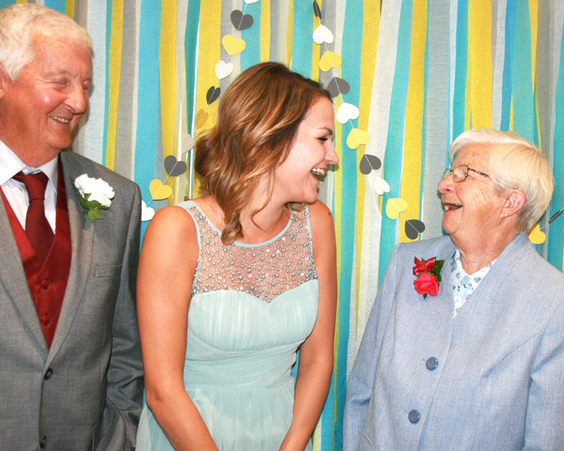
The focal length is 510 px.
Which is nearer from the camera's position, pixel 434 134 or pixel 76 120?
pixel 76 120

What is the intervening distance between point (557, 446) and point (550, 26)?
66.5 inches

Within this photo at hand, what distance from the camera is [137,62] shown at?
7.46ft

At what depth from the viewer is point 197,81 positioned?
2.26 m

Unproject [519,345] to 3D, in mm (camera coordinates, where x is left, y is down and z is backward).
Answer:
(-767, 388, -1643)

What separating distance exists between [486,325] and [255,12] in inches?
62.8

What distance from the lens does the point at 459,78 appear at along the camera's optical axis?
223 centimetres

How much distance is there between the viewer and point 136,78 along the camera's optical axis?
2.28 metres

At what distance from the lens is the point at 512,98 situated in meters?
2.22

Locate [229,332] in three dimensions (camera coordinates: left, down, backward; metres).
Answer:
(0.18, 0.37, -1.76)

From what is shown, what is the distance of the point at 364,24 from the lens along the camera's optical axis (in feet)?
7.30

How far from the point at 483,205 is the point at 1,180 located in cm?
161

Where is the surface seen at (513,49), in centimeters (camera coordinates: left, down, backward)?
(-101, -76, -221)

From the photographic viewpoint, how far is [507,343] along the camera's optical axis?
1649 mm

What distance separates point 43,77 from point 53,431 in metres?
1.13

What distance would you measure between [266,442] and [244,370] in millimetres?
267

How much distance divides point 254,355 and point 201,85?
1.19 metres

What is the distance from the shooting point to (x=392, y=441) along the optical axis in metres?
1.79

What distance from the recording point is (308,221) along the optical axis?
6.69 ft

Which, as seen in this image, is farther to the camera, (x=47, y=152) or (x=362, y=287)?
(x=362, y=287)
